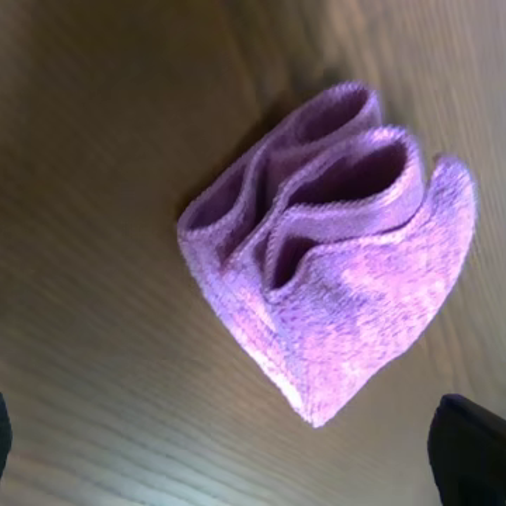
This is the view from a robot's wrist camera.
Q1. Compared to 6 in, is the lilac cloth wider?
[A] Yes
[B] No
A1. B

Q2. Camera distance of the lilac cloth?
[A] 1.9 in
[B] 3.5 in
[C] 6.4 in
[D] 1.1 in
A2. C

